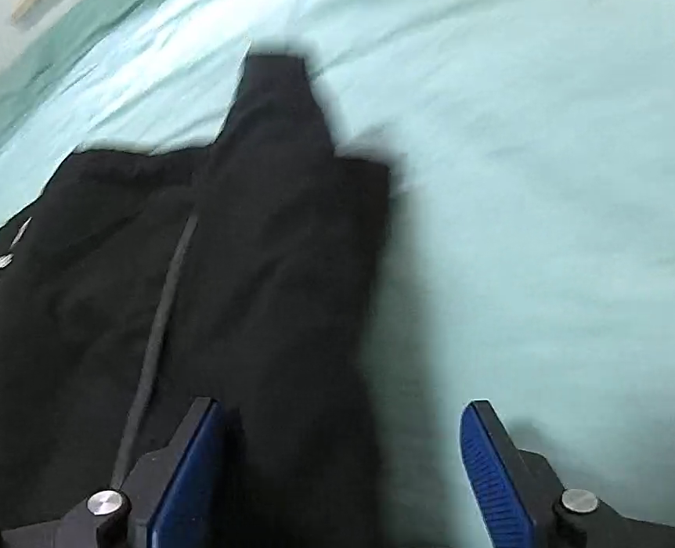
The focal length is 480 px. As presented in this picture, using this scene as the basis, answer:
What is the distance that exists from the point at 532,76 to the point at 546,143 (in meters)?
0.058

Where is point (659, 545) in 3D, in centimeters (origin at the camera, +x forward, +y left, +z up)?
(5.9, -5.5, -4.6)

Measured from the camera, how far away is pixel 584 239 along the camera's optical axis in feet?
0.583

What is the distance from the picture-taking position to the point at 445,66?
10.67 inches

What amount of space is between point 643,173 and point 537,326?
0.092 meters

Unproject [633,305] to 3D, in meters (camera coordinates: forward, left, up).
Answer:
(0.156, -0.111, -0.011)

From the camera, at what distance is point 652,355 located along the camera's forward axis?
0.466ft

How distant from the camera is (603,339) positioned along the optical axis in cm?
15.3

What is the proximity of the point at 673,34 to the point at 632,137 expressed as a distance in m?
0.109

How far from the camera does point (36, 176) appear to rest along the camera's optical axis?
23.48 inches

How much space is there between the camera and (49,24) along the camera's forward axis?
86.8 cm

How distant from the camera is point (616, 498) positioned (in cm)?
12.2

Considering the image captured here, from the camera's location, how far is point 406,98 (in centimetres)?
26.7

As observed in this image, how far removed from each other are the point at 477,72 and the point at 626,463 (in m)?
0.223

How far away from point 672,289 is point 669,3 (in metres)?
0.228

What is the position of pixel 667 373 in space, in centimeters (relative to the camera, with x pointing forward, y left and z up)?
(13.6, -11.5, -3.4)

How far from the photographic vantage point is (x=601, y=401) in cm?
14.1
